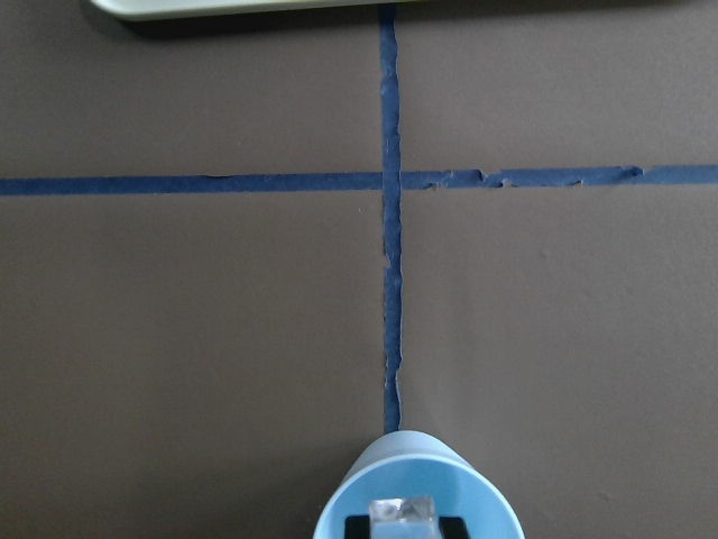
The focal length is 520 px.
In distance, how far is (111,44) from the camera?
296 millimetres

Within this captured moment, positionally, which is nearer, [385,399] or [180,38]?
[385,399]

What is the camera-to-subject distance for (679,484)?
0.26m

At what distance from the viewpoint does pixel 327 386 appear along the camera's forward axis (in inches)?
10.78

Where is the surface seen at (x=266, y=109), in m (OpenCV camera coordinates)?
(-0.052, -0.088, 0.287)

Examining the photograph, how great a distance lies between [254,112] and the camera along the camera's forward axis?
28.7 centimetres

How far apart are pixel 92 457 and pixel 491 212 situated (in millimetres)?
251

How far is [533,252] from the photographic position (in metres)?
0.27

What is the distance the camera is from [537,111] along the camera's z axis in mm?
278

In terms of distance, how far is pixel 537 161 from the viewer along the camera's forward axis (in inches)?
10.85

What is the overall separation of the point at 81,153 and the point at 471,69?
222 mm

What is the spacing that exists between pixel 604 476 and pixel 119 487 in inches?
9.95

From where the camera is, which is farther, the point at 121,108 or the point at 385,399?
the point at 121,108

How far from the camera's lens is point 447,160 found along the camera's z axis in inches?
10.97

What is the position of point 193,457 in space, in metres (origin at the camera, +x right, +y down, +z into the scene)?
(-0.089, 0.101, 0.276)

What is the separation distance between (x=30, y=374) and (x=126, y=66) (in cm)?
18.0

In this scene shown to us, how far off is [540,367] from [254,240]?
6.50 inches

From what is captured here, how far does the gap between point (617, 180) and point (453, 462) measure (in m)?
0.18

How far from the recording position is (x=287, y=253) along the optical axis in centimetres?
28.1

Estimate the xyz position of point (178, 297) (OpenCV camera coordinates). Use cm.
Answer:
(-9.9, 1.6, 28.3)
